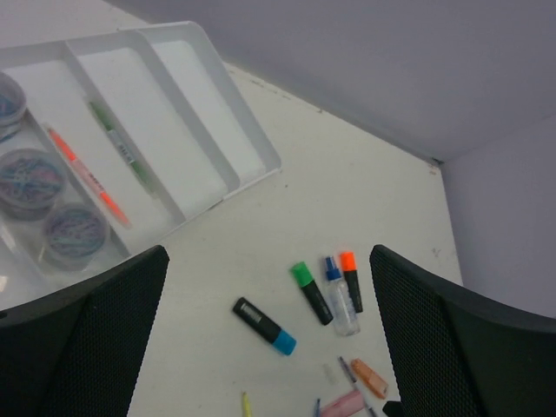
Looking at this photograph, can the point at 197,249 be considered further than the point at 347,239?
No

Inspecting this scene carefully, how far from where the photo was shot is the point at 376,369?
577mm

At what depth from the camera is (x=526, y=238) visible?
2.552ft

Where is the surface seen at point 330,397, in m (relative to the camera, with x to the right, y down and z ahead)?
(0.071, 0.280, 0.506)

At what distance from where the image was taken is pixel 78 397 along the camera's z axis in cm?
8.6

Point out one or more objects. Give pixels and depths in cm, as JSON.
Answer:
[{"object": "green pen", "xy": [113, 141], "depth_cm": 43.0}, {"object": "orange pen", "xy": [87, 178], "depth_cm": 39.9}, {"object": "white tray", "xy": [212, 113], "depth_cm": 53.6}]

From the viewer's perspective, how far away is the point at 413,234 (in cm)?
76.5

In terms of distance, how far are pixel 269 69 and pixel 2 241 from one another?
0.500 metres

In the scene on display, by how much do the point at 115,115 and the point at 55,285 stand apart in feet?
0.694

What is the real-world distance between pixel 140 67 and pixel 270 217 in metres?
0.293

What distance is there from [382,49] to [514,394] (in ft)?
2.136

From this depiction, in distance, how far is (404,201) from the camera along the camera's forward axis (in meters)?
0.786

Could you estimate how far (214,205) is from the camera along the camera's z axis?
0.462 metres

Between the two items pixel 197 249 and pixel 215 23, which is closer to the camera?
pixel 197 249

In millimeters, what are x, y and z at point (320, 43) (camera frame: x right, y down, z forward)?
(65, -296, 596)

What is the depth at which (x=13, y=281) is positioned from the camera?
13.08 inches

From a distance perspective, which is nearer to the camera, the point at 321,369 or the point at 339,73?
the point at 321,369

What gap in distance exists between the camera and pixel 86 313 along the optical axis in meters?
0.089
